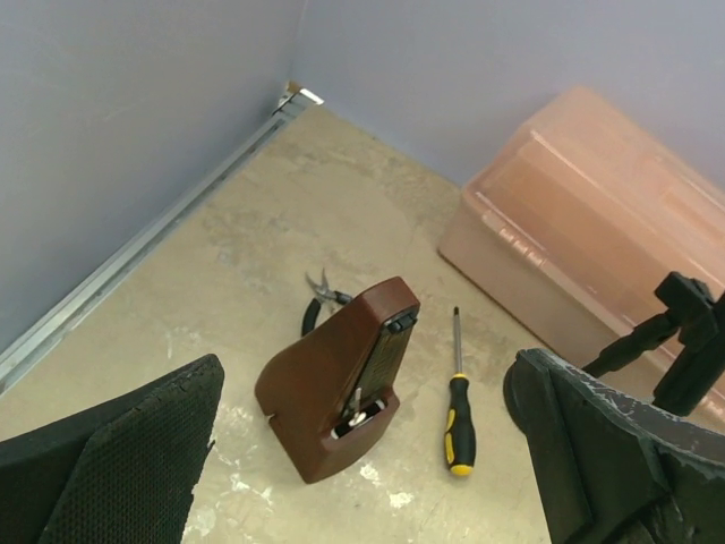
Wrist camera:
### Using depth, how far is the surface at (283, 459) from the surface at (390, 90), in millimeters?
It's about 510 millimeters.

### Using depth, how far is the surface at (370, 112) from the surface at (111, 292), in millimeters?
It's about 440 millimeters.

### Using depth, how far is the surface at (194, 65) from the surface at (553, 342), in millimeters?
It's about 498 millimeters.

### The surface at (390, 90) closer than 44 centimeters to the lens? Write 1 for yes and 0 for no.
0

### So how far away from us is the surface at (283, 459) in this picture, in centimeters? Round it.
It's about 42 centimeters away.

